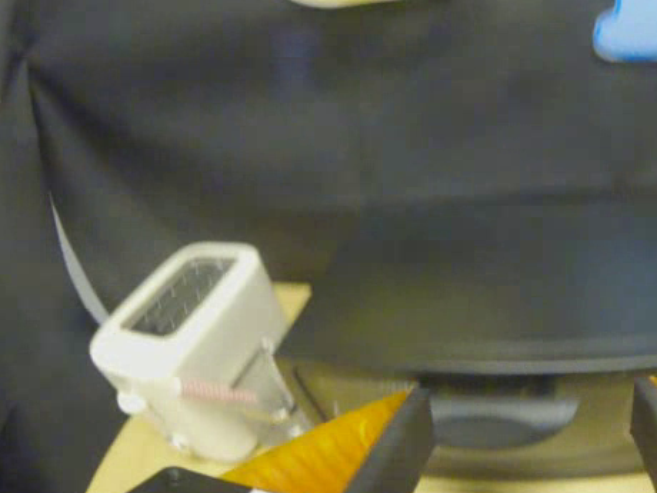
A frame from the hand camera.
Along the camera's viewing axis, the surface at <162, 102> is 658 millimetres out.
Looking through the camera, the surface at <327, 309> is about 348 millimetres away.
The z-distance from the camera to the surface at <349, 126> is 577 millimetres.
From the viewpoint of this photo, the surface at <279, 429> is 460 millimetres away.
